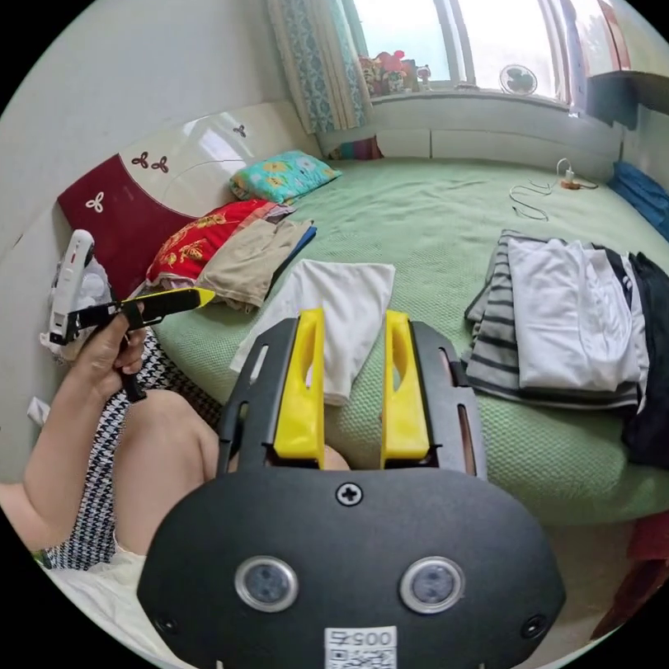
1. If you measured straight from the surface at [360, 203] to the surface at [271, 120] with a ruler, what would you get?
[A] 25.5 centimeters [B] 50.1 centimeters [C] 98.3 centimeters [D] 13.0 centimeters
C
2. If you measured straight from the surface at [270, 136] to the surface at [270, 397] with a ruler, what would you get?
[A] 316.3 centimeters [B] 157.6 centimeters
B
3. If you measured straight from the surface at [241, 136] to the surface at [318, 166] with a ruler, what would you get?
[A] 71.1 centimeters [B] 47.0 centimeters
B
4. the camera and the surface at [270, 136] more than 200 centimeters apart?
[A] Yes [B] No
B
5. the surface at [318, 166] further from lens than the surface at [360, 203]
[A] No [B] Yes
B
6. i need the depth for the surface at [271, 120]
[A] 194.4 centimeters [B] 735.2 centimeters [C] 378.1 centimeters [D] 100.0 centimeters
D
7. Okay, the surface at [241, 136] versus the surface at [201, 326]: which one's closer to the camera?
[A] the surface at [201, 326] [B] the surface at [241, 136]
A
